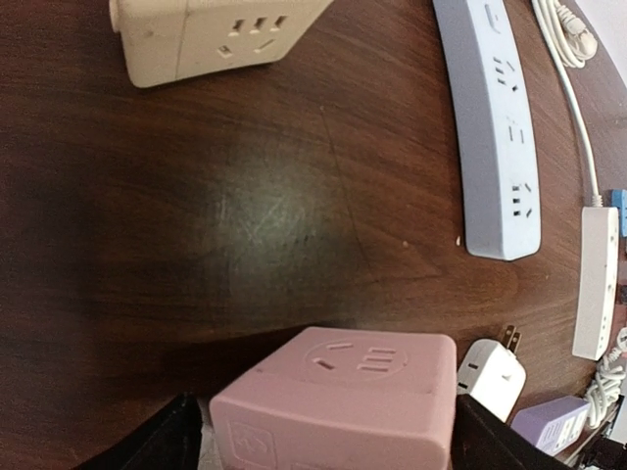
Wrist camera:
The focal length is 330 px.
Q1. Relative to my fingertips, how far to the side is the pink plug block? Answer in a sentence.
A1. My estimate is 0.4 cm right.

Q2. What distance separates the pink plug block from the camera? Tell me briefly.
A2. Approximately 7.4 cm.

